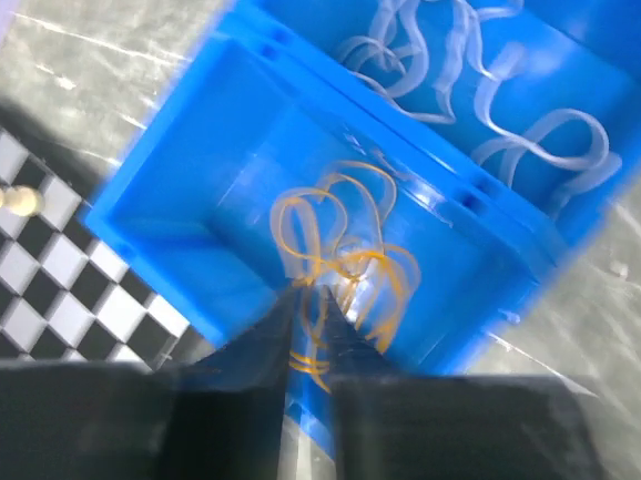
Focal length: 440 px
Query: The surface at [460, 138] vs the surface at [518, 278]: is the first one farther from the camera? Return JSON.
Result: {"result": true}
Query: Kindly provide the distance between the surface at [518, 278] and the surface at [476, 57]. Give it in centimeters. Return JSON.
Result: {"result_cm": 16.6}
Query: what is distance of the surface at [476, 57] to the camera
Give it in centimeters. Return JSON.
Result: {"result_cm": 31.2}
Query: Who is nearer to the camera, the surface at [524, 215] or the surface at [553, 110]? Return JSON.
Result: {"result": "surface at [524, 215]"}
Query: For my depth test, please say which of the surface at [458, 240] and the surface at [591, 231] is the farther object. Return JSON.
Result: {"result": "surface at [458, 240]"}
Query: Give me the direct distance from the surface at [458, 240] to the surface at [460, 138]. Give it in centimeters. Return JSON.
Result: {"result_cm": 7.5}
